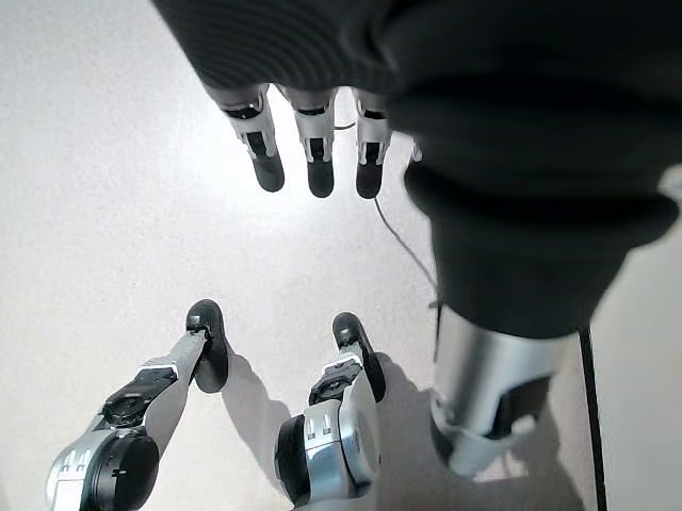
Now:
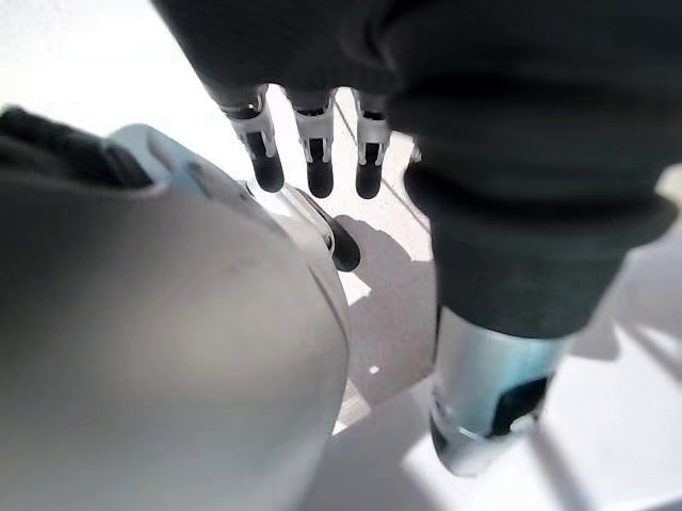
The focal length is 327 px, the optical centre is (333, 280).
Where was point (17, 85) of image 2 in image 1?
[162, 143]
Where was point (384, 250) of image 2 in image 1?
[408, 396]
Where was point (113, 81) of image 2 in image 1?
[241, 173]
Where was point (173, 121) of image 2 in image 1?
[275, 222]
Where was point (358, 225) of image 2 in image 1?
[394, 364]
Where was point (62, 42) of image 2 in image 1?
[213, 126]
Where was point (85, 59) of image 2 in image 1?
[226, 147]
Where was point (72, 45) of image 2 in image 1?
[220, 132]
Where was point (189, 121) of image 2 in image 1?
[287, 227]
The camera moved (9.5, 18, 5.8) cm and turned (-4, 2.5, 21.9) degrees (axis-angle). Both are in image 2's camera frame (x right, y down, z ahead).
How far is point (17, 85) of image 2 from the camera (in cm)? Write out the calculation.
Match in image 1: (162, 143)
Lens distortion: too large to triangulate
Estimated depth: about 60.1 cm
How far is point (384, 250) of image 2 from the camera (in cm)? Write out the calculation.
Match in image 1: (408, 396)
Lens distortion: small
Corrected for the turn = (408, 396) rotated by (4, -2.5, -21.9) degrees = (425, 338)
Parallax in y = 338 - 250 = 88 px
Pixels from centre = 338 - 280 = 58 px
Depth = (focal length * move down - pixels from centre * move ahead) / parallax = (327 * 18 - 58 * 5.8) / 88 = (5886 - 336.4) / 88 = 5549.6 / 88 = 63.1 cm
